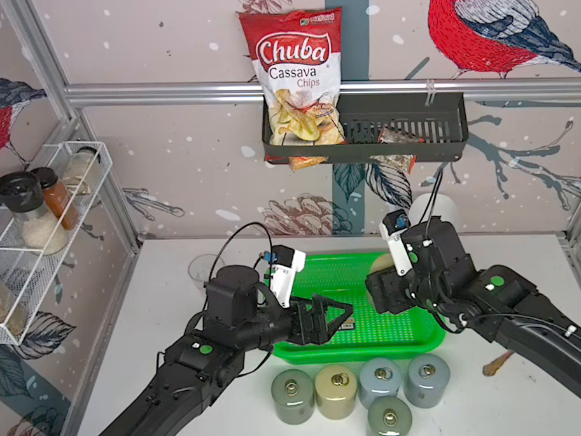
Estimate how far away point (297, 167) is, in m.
0.91
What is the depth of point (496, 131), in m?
1.06
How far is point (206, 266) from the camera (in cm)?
109.5
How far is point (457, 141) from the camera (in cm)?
93.8
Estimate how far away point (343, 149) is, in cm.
90.7
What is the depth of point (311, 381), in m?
0.87
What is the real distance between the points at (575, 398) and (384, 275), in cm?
29.6
